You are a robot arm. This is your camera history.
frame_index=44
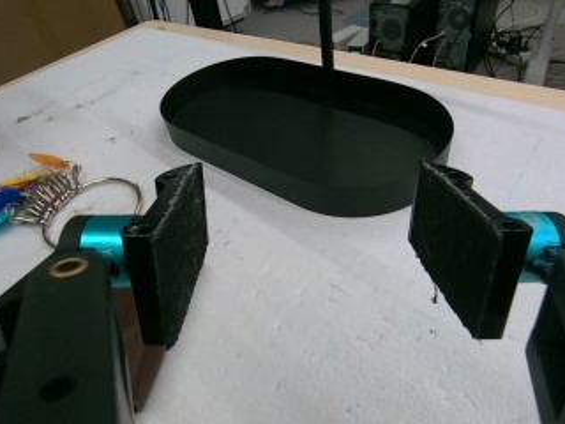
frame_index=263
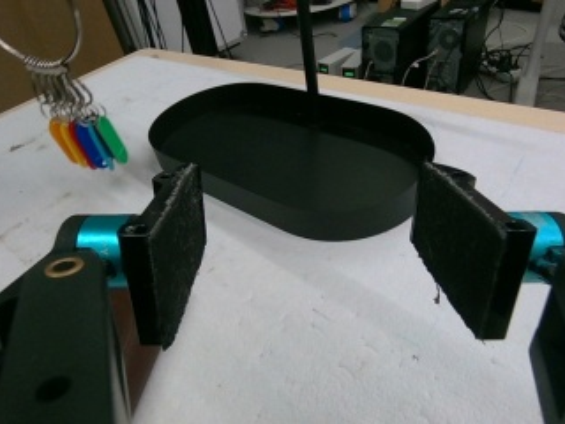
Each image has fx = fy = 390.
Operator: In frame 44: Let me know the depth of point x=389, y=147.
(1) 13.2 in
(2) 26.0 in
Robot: (1) 13.2 in
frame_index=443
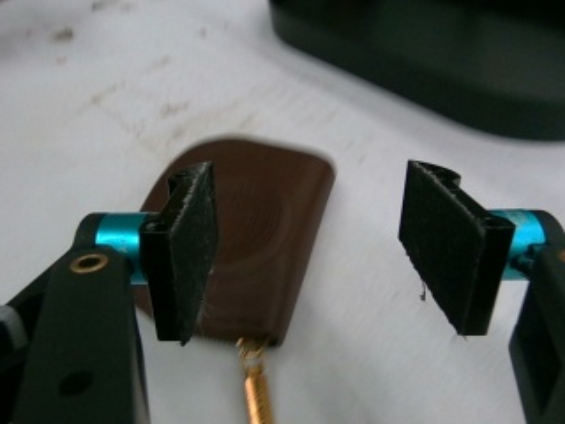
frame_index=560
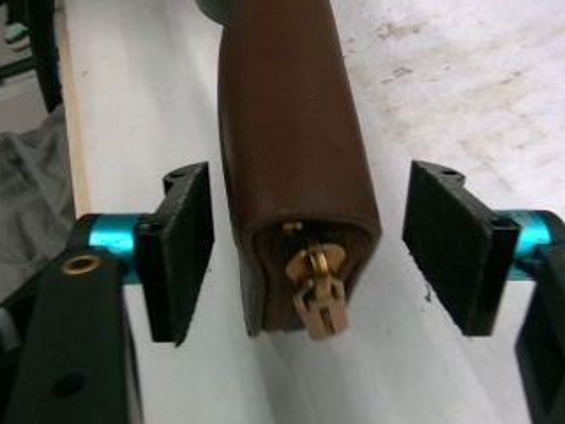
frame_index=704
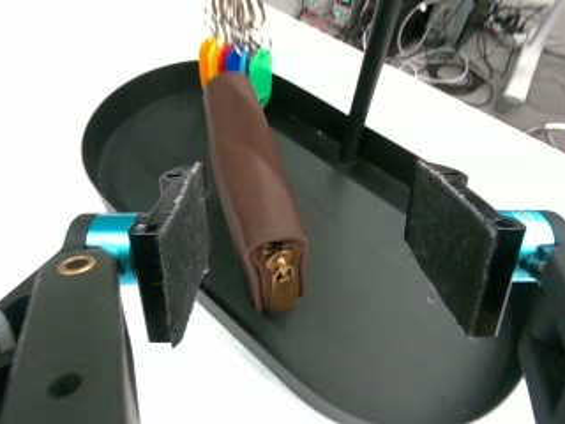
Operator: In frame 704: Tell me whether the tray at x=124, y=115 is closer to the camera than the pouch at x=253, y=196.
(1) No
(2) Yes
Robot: (1) No
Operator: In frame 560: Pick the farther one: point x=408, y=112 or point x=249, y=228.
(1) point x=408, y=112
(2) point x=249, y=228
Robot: (1) point x=408, y=112
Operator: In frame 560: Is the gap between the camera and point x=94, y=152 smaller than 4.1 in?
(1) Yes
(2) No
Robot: (2) No
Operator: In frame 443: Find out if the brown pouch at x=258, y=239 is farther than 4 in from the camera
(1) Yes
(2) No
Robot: (1) Yes
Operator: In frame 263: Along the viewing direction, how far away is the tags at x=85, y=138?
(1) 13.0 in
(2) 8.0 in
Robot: (1) 13.0 in
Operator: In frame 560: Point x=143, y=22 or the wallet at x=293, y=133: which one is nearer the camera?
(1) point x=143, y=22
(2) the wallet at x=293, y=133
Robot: (2) the wallet at x=293, y=133
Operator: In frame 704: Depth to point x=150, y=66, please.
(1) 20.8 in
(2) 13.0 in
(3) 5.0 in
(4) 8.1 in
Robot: (2) 13.0 in
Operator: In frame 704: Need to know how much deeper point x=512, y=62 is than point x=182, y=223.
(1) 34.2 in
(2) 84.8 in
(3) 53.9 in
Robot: (3) 53.9 in
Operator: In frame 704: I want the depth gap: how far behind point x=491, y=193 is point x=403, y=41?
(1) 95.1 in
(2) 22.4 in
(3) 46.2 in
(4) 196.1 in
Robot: (3) 46.2 in
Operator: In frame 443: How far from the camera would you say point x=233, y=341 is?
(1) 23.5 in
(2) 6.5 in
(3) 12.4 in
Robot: (2) 6.5 in
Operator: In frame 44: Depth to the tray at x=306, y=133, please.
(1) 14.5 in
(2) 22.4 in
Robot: (1) 14.5 in
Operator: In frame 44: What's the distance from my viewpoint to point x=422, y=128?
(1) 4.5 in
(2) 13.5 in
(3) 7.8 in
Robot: (2) 13.5 in
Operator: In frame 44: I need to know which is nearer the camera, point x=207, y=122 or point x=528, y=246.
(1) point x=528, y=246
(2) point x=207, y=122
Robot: (1) point x=528, y=246
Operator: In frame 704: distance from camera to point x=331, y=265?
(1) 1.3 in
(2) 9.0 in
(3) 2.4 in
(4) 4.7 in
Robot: (2) 9.0 in
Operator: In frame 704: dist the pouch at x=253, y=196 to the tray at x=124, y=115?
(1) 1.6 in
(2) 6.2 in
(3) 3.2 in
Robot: (2) 6.2 in
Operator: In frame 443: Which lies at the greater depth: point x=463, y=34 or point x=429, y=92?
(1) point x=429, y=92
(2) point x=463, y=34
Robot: (2) point x=463, y=34
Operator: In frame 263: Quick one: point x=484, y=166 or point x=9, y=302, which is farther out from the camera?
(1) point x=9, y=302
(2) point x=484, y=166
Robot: (2) point x=484, y=166
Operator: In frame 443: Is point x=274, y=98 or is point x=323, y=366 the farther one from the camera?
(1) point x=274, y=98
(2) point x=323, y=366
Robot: (1) point x=274, y=98
